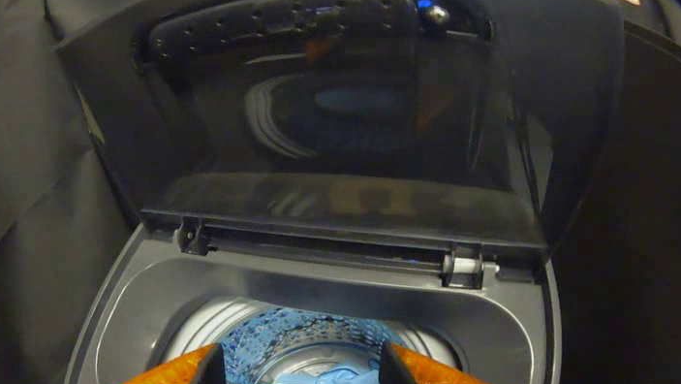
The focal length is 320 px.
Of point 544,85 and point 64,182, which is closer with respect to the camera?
point 544,85

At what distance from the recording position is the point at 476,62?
0.512ft

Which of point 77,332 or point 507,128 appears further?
point 77,332

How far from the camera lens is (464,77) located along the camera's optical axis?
6.50 inches

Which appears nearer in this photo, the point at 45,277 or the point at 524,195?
the point at 524,195

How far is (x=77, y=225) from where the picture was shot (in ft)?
1.59

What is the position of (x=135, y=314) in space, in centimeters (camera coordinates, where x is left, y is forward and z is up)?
(18.0, 21.7, -12.0)

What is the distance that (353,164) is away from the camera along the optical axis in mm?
231

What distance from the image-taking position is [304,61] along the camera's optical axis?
6.93 inches

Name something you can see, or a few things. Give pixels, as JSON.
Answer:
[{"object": "grey top-loading washing machine", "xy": [520, 333]}, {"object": "handle bar", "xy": [284, 20]}]

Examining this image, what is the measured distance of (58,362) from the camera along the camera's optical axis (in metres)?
0.40

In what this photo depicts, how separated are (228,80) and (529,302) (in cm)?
27.3

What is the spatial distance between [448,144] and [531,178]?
67 millimetres

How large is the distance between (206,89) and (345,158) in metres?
0.11

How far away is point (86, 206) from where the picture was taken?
50.0cm

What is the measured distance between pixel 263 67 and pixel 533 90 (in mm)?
165

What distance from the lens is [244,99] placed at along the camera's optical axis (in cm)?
20.2

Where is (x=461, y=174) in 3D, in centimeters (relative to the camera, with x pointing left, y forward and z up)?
(-8.7, 21.7, 1.7)
